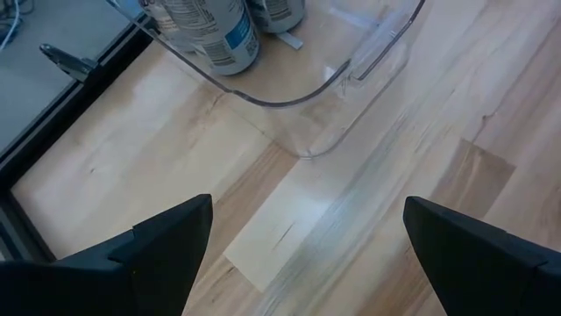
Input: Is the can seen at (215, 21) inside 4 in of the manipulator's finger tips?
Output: No.
